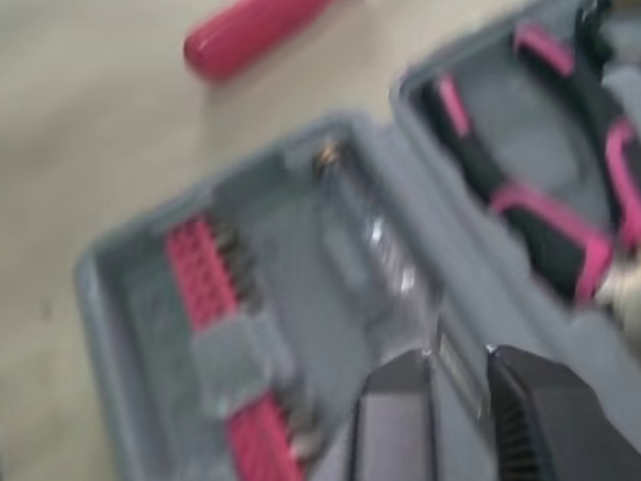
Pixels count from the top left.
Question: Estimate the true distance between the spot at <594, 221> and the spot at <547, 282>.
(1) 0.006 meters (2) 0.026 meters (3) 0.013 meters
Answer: 2

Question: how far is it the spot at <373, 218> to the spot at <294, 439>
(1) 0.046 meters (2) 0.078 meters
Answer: 2

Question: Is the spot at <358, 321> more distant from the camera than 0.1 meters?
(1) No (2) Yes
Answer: 2

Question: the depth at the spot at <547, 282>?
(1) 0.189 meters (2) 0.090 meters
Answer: 1

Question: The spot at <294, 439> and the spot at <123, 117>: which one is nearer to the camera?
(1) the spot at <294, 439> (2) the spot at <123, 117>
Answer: 1

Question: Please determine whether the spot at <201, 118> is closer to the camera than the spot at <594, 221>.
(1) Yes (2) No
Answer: 2

